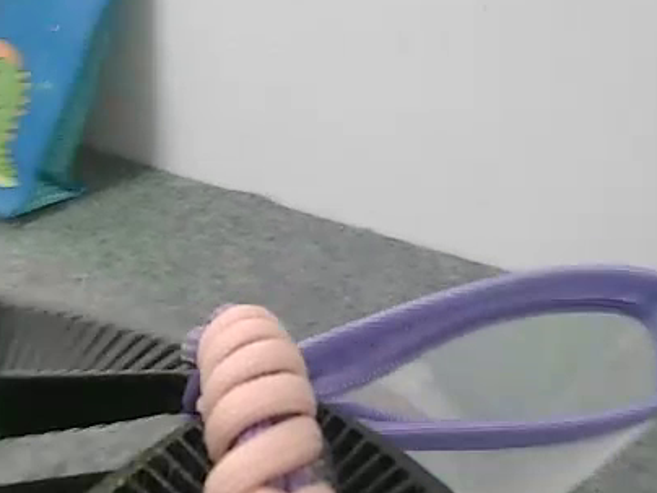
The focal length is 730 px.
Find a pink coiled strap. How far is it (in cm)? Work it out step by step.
Location: (249, 362)
Edge pixels: (207, 449), (317, 427)
Size in the image = sqrt((317 - 207)^2 + (449 - 427)^2) = 112 px
Real size: about 1.6 cm
Depth = focal length * real size / size in the image = 730 * 1.6 / 112 = 10.4 cm
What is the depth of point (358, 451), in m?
0.11
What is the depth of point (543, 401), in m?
0.44
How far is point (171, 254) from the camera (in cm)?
55.6
